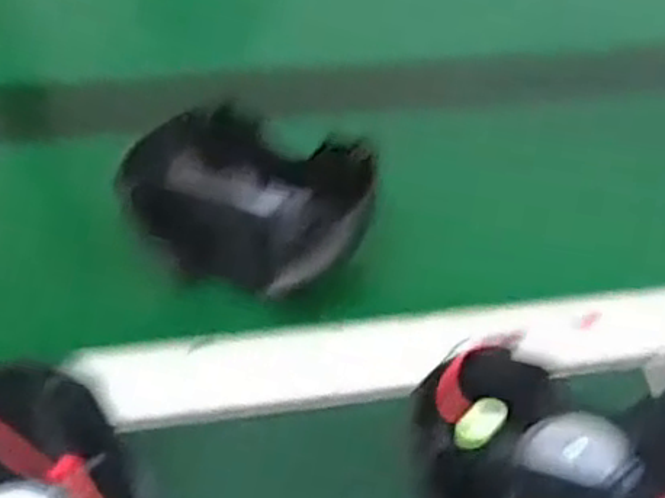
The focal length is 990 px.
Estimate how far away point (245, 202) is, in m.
0.50
